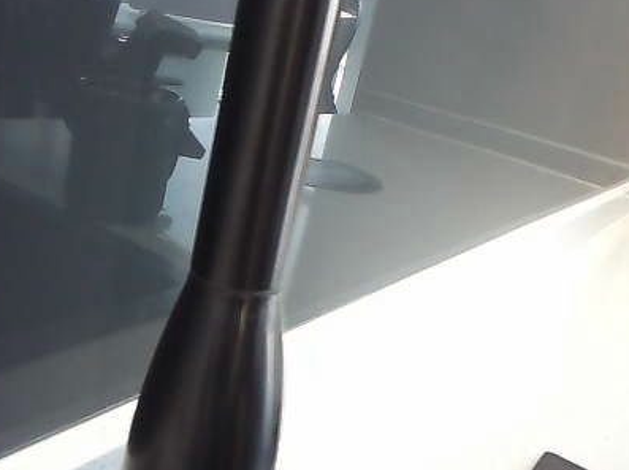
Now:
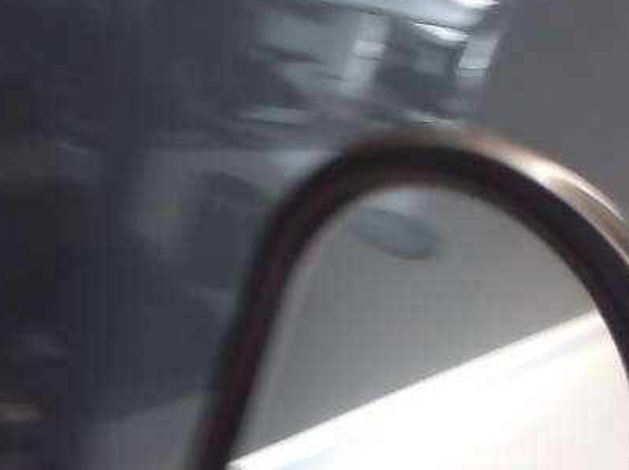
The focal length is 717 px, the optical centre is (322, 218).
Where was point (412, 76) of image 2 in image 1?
out of view
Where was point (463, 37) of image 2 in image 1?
out of view
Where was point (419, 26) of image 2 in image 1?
out of view
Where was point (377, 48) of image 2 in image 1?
out of view
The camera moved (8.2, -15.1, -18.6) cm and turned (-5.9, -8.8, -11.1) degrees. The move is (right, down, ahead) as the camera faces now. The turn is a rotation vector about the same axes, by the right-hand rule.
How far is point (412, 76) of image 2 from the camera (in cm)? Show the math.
Match in image 1: out of view, so can't triangulate
Depth by eye ≈ 46.2 cm
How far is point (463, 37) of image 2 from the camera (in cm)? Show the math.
Match in image 1: out of view, so can't triangulate
Depth by eye ≈ 47.8 cm
